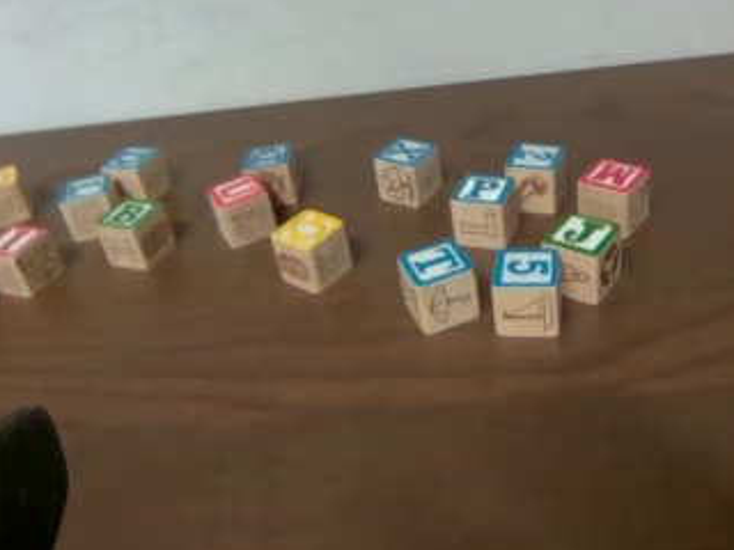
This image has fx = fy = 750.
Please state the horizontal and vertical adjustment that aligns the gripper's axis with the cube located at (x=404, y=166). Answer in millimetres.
Aligning the claw with the cube located at (x=404, y=166) in the gripper's own frame takes 15 mm to the left and 96 mm down.
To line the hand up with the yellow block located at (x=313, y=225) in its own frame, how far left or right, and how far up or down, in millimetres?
In gripper coordinates, pointing the fingers straight at the yellow block located at (x=313, y=225) calls for a shift of 63 mm to the left and 108 mm down.
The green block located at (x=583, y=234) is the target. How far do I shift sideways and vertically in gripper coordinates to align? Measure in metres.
To center the green block located at (x=583, y=234) on the tool axis, the gripper moves 0.075 m to the right and 0.095 m down.
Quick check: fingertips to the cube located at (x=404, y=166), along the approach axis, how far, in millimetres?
Along where the gripper points, the separation between its tips and the cube located at (x=404, y=166) is 344 mm.
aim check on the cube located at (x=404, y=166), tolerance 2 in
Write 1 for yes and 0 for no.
0
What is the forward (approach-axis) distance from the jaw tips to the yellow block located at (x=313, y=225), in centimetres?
The axial distance from the jaws to the yellow block located at (x=313, y=225) is 28.8 cm.
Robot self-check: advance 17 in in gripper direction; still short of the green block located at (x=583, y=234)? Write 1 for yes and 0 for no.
0
